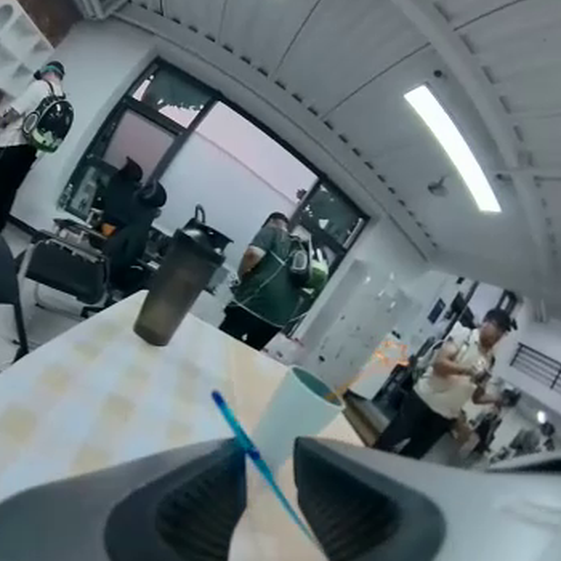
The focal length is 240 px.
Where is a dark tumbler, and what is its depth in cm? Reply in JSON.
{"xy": [189, 263], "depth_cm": 35.3}
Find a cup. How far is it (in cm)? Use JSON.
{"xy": [303, 406], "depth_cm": 24.5}
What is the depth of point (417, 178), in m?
2.291
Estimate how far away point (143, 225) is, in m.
1.491
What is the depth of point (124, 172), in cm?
178.2
